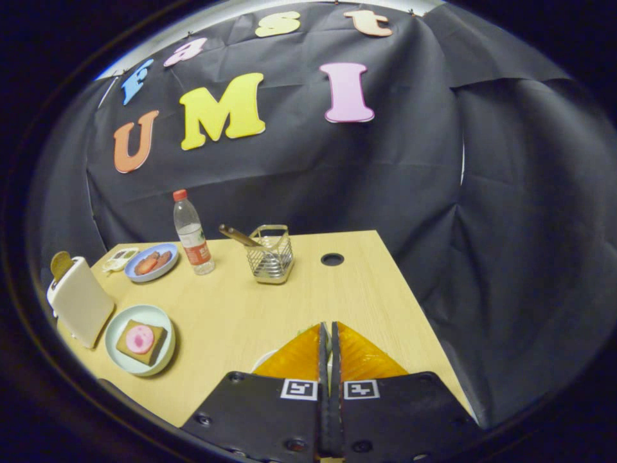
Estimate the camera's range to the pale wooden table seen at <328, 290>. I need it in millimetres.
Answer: 369
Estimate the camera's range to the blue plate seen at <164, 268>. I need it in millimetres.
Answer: 468
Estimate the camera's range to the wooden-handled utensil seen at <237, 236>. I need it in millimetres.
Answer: 342
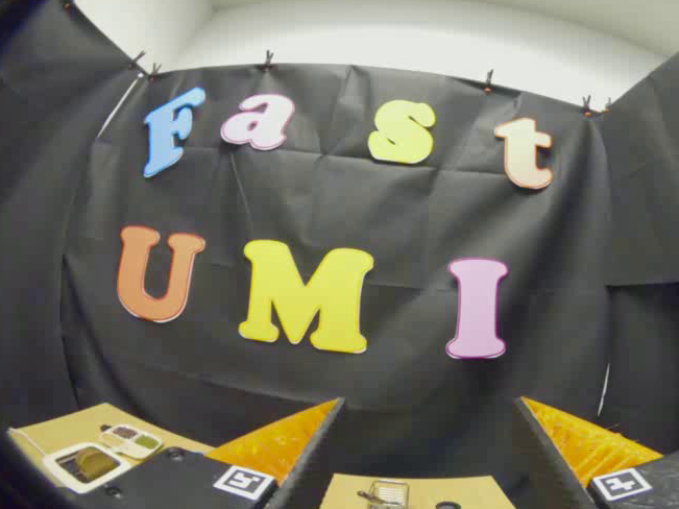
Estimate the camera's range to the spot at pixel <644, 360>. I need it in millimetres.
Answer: 542
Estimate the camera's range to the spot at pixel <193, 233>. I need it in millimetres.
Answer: 949
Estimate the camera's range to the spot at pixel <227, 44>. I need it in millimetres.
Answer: 1279
